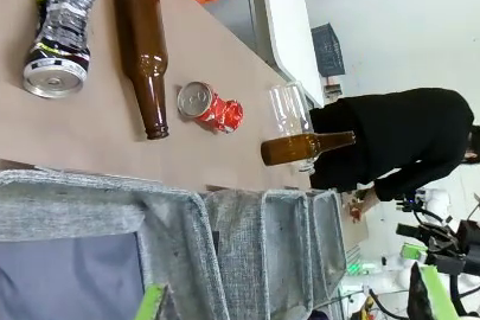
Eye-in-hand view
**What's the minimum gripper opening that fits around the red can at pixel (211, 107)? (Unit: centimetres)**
Approximately 5.5 centimetres.

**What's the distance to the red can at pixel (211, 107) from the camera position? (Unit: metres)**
Its depth is about 0.589 metres.

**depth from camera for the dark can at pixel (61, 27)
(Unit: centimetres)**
The dark can at pixel (61, 27) sits about 31.6 centimetres away.

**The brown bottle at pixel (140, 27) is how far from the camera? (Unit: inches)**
It's about 17.7 inches away.

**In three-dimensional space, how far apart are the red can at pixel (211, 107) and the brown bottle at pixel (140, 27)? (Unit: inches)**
About 6.7 inches, straight-line.

